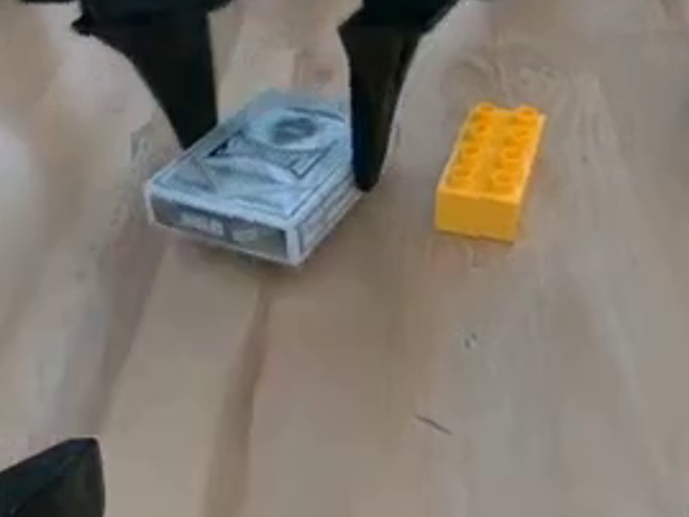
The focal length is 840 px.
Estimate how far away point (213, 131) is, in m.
0.338
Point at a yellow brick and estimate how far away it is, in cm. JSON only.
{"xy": [482, 180], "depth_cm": 31.4}
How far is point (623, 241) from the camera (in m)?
0.310
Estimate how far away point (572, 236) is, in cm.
31.5
